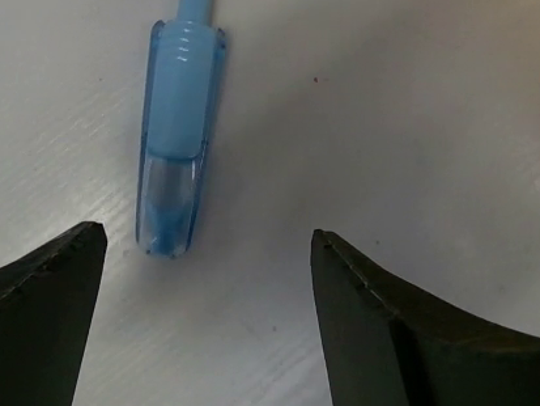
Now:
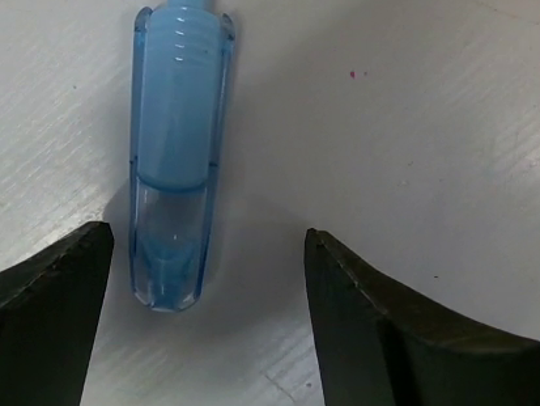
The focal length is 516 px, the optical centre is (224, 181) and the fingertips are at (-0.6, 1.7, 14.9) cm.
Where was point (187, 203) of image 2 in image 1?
[183, 170]
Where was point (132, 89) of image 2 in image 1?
[146, 82]
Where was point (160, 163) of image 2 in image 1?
[164, 138]
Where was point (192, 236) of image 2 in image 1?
[186, 196]
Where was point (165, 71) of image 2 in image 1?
[172, 68]
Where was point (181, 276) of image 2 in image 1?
[175, 228]
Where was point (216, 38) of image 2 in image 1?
[212, 45]
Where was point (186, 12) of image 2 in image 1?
[190, 25]
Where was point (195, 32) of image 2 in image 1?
[196, 40]
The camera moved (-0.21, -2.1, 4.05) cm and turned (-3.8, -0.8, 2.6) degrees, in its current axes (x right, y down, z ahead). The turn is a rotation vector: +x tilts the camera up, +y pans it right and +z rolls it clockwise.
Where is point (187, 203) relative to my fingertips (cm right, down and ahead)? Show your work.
Match in image 1: (183, 170)
Lens distortion: small
Corrected for the turn = (183, 170) rotated by (3.8, 0.8, -2.6) degrees = (189, 137)
Parallax in y = 137 − 203 = -66 px
Pixels from centre = 137 − 181 = -44 px
Depth = (focal length × move down − pixels from centre × move ahead) / parallax = (516 × (-2.1) − (-44) × 4.05) / (-66) = (-1083.6 − (-178.2)) / (-66) = -905.4 / (-66) = 13.7 cm
Right of the camera = (x − centre x) × depth / focal length = (187 − 224) × 13.7 / 516 = -1.0 cm
Down from the camera = (y − centre y) × depth / focal length = (203 − 181) × 13.7 / 516 = 0.6 cm
From the fingertips = (right, down, depth) − fingertips = (-1.0, 0.6, 13.7) − (-0.6, 1.7, 14.9) = (-0.4, -1.1, -1.2) cm
Between the fingers? maybe
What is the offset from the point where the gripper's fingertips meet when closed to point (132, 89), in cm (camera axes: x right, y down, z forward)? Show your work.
Match in image 1: (146, 82)
Lens distortion: small
Corrected for the turn = (146, 82) rotated by (3.8, 0.8, -2.6) degrees = (147, 50)
Parallax in y = 50 − 89 = -39 px
Pixels from centre = 50 − 181 = -131 px
Depth = (focal length × move down − pixels from centre × move ahead) / parallax = (516 × (-2.1) − (-131) × 4.05) / (-39) = (-1083.6 − (-530.55)) / (-39) = -553.05 / (-39) = 14.2 cm
Right of the camera = (x − centre x) × depth / focal length = (132 − 224) × 14.2 / 516 = -2.5 cm
Down from the camera = (y − centre y) × depth / focal length = (89 − 181) × 14.2 / 516 = -2.5 cm
From the fingertips = (right, down, depth) − fingertips = (-2.5, -2.5, 14.2) − (-0.6, 1.7, 14.9) = (-1.9, -4.2, -0.7) cm
Between the fingers? no
